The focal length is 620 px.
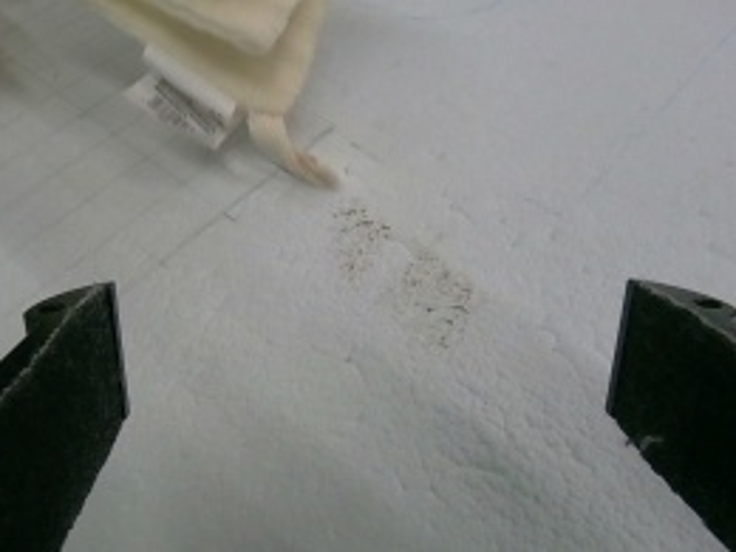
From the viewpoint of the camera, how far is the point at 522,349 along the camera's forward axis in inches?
5.82

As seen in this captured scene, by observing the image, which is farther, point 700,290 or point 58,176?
point 58,176

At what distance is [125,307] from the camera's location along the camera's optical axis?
159mm

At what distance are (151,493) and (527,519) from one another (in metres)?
0.079

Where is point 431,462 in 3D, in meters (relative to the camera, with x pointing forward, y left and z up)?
(0.132, -0.013, -0.040)

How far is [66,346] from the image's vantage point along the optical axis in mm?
77

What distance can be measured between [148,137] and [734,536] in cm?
18.7

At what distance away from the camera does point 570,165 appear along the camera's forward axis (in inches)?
7.23

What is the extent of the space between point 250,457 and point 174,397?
0.082 feet

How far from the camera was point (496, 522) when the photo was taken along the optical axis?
124 mm

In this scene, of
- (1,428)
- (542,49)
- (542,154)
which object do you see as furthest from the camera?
(542,49)

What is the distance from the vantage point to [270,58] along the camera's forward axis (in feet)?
0.567

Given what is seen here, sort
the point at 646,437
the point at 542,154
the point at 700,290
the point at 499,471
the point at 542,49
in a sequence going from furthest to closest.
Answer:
the point at 542,49, the point at 542,154, the point at 700,290, the point at 499,471, the point at 646,437

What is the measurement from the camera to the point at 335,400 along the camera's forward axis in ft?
0.464

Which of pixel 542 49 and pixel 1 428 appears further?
pixel 542 49

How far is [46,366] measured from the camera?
72 millimetres

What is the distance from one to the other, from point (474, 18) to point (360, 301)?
0.131 meters

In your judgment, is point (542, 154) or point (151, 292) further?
point (542, 154)

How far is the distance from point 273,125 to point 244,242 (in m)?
0.036

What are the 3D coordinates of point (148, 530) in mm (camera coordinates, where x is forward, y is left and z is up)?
(124, 46, -54)

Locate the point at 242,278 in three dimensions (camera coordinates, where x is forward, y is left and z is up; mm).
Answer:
(163, 34, -1)

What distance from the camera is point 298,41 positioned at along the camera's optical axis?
0.174 metres

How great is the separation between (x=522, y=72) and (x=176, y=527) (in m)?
0.173
